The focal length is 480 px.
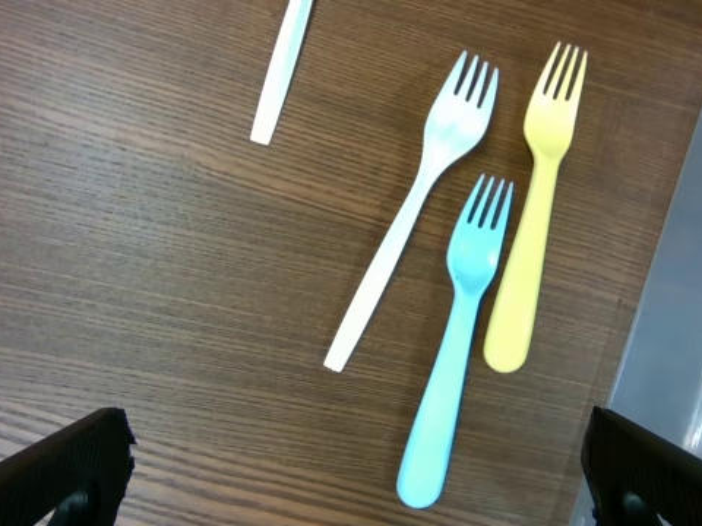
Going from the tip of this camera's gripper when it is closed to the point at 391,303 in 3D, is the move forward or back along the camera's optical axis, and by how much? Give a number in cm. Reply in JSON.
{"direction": "forward", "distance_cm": 13.2}

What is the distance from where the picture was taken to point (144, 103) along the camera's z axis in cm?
21.7

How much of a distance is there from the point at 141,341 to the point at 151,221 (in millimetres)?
54

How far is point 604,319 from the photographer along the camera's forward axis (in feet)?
0.782

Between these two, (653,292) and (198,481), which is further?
(653,292)

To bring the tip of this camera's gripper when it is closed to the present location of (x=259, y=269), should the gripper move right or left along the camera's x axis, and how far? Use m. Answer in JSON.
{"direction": "left", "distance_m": 0.043}

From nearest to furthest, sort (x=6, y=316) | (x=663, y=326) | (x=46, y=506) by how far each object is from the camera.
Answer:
(x=46, y=506) → (x=6, y=316) → (x=663, y=326)

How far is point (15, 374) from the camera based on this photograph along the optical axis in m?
0.209

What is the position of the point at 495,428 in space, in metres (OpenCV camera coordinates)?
(0.071, 0.082, 0.231)

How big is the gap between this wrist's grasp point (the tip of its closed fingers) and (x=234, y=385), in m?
0.137

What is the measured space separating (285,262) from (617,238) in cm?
16.9

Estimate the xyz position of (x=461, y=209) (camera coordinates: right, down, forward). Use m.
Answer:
(0.054, -0.026, 0.232)

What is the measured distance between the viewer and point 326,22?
227mm

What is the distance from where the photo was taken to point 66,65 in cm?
21.4

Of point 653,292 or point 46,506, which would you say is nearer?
point 46,506

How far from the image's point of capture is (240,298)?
8.66 inches

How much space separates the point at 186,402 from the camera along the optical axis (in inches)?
8.52

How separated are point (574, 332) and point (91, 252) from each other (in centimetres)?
23.3

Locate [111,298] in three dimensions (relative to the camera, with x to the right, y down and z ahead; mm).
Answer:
(-107, 16, 214)

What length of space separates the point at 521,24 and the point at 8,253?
266 mm

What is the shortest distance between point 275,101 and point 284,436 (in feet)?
0.513

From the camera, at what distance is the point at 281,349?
0.726 feet

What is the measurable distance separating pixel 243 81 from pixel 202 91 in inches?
0.76

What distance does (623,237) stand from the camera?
240 millimetres

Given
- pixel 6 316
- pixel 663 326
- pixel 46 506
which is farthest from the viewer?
pixel 663 326

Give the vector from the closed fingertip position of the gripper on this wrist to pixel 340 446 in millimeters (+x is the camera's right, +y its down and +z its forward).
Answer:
(-6, 53, 128)
